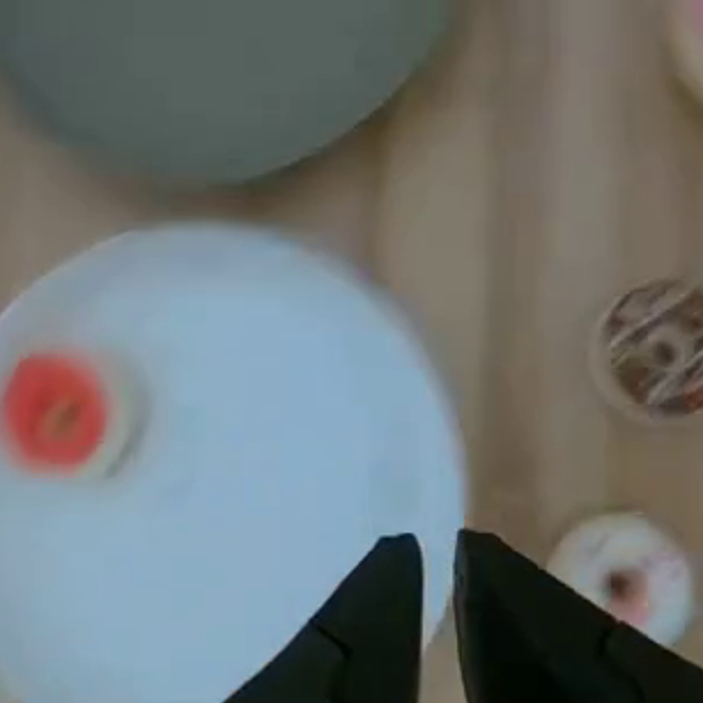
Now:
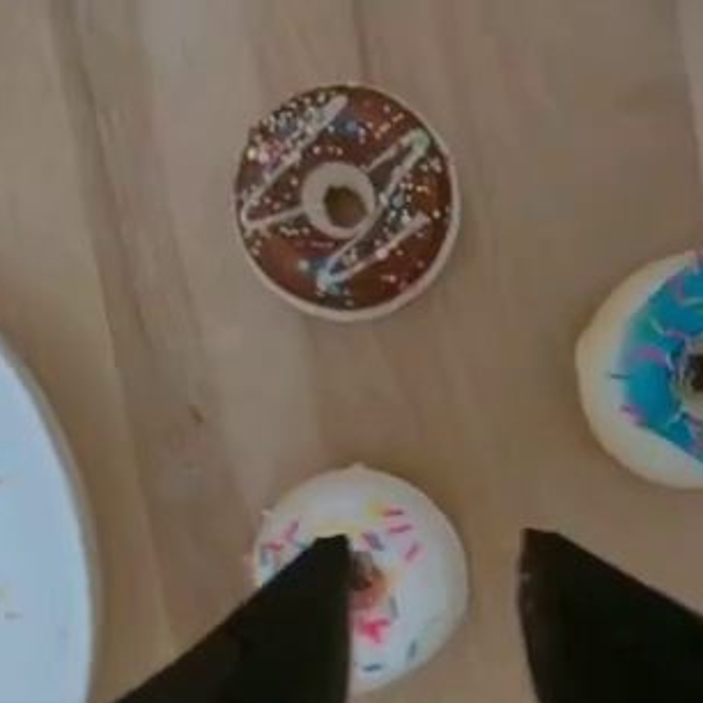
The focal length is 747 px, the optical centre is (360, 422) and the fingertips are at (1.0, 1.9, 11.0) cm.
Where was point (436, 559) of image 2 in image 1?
[685, 581]
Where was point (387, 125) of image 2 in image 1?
out of view
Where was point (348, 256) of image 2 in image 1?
[669, 385]
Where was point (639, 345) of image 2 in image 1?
out of view
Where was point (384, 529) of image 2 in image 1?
[655, 556]
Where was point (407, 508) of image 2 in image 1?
[669, 546]
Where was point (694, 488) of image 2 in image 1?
out of view
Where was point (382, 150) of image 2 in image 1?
out of view
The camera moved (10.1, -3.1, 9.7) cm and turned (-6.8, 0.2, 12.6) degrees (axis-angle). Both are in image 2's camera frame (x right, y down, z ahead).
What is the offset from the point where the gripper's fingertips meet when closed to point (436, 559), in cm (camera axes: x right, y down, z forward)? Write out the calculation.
Same point in image 1: (685, 581)
Lens distortion: small
Corrected for the turn = (685, 581) rotated by (6.8, -0.2, -12.6) degrees = (695, 418)
Parallax in x = 695 - 436 = 259 px
Pixels from centre = 695 - 360 = 335 px
Depth = (focal length * move right - pixels from centre * move ahead) / parallax = (747 * 10.1 - 335 * 9.7) / 259 = (7544.7 - 3249.5) / 259 = 4295.2 / 259 = 16.6 cm
Right of the camera = (x - centre x) * depth / focal length = (436 - 360) * 16.6 / 747 = 1.7 cm
Down from the camera = (y - centre y) * depth / focal length = (559 - 422) * 16.6 / 747 = 3.0 cm
From the fingertips = (right, down, depth) - fingertips = (1.7, 3.0, 16.6) - (1.0, 1.9, 11.0) = (0.7, 1.1, 5.6) cm
Is that point where the fingertips would close? no
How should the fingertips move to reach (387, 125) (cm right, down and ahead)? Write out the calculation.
Same point in image 1: out of view, so can't triangulate
Estimated depth ~ 15.3 cm
Right of the camera = (x - centre x) * depth / focal length = (387 - 360) * 15.3 / 747 = 0.6 cm
Down from the camera = (y - centre y) * depth / focal length = (125 - 422) * 15.3 / 747 = -6.1 cm
From the fingertips = (right, down, depth) - fingertips = (0.6, -6.1, 15.3) - (1.0, 1.9, 11.0) = (-0.4, -8.0, 4.3) cm
Is that point where the fingertips would close? no
